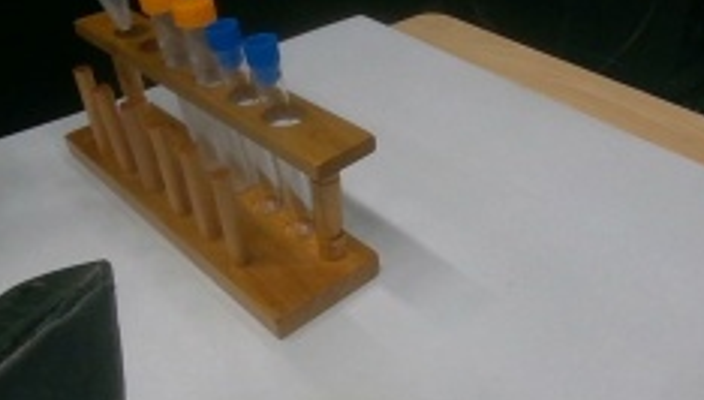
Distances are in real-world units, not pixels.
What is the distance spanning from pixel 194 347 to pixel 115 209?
0.135 metres

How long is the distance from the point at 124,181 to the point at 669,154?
0.351 m

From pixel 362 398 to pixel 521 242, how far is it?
13.8 centimetres

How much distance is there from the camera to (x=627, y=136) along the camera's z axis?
0.449 meters

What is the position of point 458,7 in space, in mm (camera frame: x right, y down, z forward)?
(267, -476, 1658)

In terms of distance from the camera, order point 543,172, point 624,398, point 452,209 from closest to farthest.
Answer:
point 624,398 < point 452,209 < point 543,172

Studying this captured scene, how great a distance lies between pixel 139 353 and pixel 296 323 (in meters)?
0.076

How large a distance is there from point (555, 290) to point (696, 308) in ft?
0.228

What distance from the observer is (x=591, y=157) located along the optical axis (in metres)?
0.431

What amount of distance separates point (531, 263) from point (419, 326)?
7.7cm

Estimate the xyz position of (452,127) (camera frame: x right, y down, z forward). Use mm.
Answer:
(72, -51, 470)

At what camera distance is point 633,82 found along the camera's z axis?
1.539 metres

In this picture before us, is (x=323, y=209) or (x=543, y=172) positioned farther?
(x=543, y=172)

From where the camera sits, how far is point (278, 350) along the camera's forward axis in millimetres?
310

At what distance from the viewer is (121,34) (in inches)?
15.80

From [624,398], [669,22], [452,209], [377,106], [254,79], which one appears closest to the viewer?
[624,398]

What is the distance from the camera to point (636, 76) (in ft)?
5.006

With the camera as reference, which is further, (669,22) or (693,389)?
(669,22)

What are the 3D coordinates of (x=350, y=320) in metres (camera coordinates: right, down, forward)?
(0.000, 0.060, 0.324)

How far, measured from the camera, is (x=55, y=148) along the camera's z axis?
0.469 metres

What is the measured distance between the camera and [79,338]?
0.075 metres

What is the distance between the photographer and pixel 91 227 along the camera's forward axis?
0.395 metres

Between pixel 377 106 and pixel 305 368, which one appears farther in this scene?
pixel 377 106
